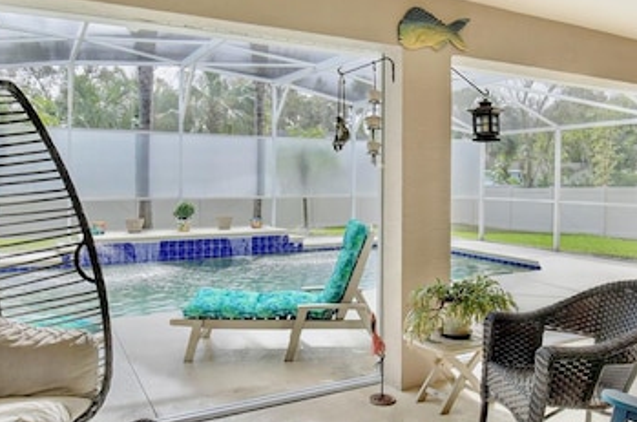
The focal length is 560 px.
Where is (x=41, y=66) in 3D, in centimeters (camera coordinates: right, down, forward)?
(-341, -180, 712)

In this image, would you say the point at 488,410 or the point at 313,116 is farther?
the point at 313,116

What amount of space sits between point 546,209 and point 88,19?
8.01m

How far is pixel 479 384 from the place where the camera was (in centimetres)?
297

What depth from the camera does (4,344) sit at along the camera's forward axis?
2.24m

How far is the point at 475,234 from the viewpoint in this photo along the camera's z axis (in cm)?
1028

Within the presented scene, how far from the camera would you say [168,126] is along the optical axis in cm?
809

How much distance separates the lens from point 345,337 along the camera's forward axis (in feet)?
14.8

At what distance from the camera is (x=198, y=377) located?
3697mm

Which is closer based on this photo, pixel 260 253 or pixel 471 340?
pixel 471 340

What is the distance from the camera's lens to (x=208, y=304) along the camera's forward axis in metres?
3.98

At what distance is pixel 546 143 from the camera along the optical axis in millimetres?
8911

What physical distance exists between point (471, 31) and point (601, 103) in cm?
472

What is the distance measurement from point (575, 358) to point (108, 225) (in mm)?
6538

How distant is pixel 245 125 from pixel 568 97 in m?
4.78

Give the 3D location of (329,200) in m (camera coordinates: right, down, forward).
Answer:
(0.20, -0.19, 9.05)

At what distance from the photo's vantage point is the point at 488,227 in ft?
32.7

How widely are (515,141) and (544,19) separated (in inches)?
228

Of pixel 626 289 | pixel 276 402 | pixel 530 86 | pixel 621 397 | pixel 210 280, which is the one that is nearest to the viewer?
pixel 621 397

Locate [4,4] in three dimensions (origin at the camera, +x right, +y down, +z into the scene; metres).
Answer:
(-1.41, -0.94, 2.59)

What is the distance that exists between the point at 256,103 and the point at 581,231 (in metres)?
5.45

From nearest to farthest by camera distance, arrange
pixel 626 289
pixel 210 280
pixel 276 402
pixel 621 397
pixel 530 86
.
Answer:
pixel 621 397 → pixel 626 289 → pixel 276 402 → pixel 210 280 → pixel 530 86

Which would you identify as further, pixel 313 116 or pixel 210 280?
pixel 313 116
